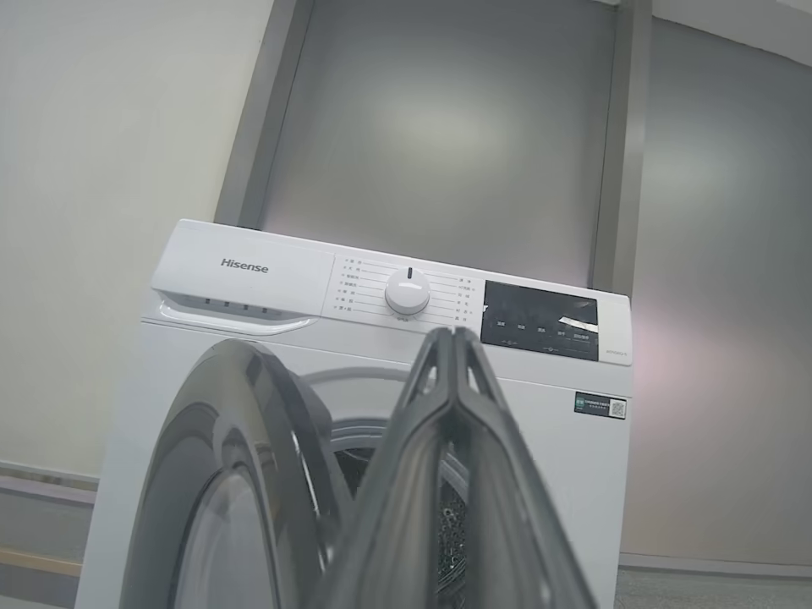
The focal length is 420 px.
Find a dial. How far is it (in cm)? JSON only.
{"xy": [408, 293], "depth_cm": 48.4}
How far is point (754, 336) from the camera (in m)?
1.56
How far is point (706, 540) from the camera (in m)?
1.42
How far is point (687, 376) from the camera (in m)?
1.49
